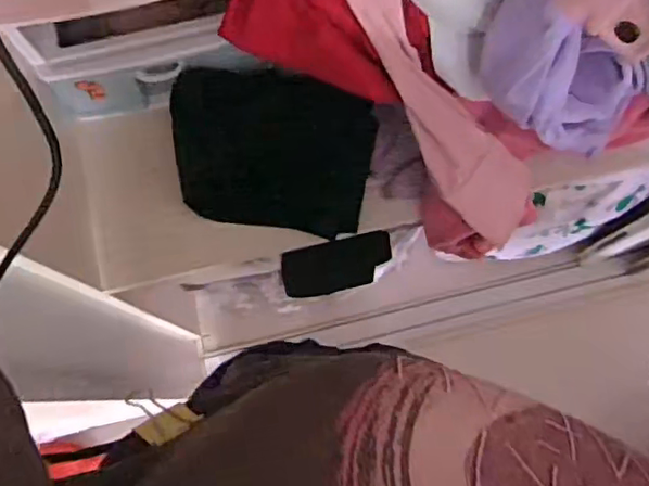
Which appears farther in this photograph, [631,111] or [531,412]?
[631,111]

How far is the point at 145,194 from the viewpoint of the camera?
80.5 centimetres

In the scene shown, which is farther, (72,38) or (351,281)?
(351,281)

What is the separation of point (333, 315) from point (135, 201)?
23.33 inches

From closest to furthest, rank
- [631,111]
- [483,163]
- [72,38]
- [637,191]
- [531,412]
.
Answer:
[531,412]
[631,111]
[483,163]
[72,38]
[637,191]

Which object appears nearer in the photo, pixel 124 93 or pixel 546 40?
pixel 546 40

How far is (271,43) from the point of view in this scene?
0.62 m

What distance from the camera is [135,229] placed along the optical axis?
79.9cm

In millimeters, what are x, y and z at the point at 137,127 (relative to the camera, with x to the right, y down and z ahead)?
(-223, -137, 791)

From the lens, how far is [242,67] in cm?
72.8

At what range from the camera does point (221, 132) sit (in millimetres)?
738

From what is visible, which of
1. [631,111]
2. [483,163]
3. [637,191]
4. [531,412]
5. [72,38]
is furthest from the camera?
[637,191]

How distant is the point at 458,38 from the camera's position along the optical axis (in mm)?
610

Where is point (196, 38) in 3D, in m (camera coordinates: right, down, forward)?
(-0.136, -0.219, 0.711)

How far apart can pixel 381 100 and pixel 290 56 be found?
9.9 cm

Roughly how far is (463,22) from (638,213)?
592mm

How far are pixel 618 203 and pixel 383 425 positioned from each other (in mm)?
854

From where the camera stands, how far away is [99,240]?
774 millimetres

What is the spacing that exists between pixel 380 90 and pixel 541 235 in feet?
1.75

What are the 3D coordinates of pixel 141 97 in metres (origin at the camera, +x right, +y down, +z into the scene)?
(-0.217, -0.173, 0.791)

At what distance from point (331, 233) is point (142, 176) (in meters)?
0.24

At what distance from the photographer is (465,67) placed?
624 mm

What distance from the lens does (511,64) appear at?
567 mm
